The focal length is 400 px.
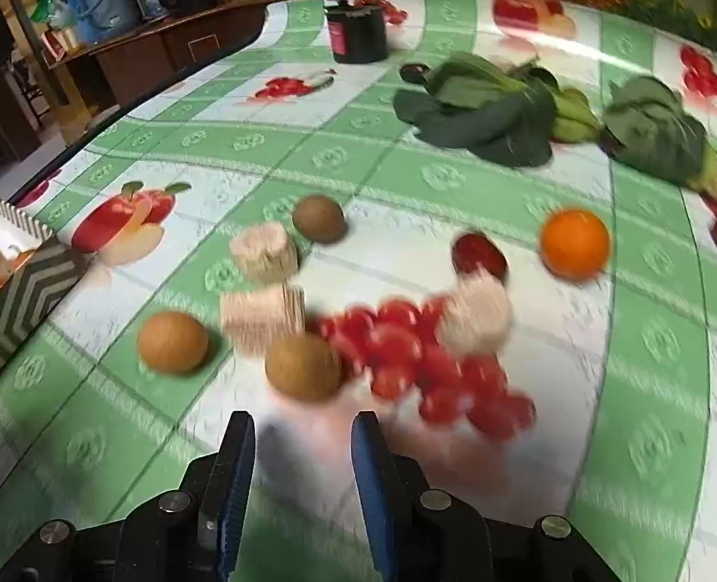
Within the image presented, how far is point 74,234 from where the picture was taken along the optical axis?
0.226m

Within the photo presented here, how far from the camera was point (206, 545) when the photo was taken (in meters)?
0.062

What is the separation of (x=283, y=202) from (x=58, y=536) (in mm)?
190

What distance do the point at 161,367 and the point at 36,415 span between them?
0.259ft

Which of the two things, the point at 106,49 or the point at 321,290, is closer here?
the point at 321,290

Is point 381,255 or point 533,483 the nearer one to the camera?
point 533,483

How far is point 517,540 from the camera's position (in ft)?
0.216

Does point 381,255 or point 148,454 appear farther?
point 381,255

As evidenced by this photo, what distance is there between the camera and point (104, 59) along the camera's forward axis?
117.2 centimetres

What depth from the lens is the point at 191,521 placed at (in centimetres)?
6.6

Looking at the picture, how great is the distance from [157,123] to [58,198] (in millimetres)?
121

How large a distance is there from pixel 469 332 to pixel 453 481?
0.049 m

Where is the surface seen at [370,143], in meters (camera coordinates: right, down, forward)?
(0.010, -0.094, 0.246)

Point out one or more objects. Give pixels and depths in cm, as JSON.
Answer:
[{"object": "brown fruit", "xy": [304, 367], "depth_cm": 12.4}]

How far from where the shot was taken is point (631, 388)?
0.419ft

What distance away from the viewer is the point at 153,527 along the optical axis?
5.9 cm

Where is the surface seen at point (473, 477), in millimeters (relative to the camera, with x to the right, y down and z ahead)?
(38, 58, 115)

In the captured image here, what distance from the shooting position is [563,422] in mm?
123
